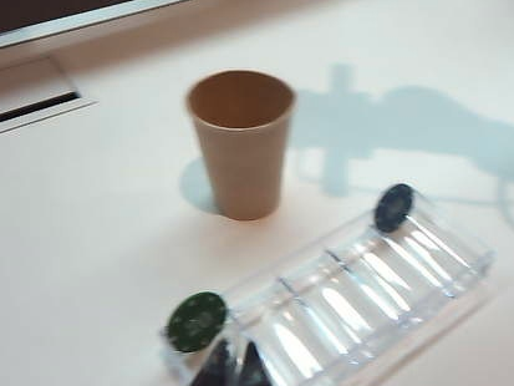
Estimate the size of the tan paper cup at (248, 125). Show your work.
Actual span ≈ 10.5 cm
Edge pixels: (232, 71), (273, 209)
Apparent span = sqrt((273 - 232)^2 + (209 - 71)^2) = 144 px
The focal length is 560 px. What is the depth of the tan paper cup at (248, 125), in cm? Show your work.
Distance = focal length * actual span / apparent span = 560 * 10.5 / 144 = 40.8 cm
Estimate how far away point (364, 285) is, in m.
0.370
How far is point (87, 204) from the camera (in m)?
0.429
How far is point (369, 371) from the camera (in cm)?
32.4
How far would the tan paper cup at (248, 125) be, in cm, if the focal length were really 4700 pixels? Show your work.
Distance = focal length * actual span / apparent span = 4700 * 10.5 / 144 = 342.7 cm
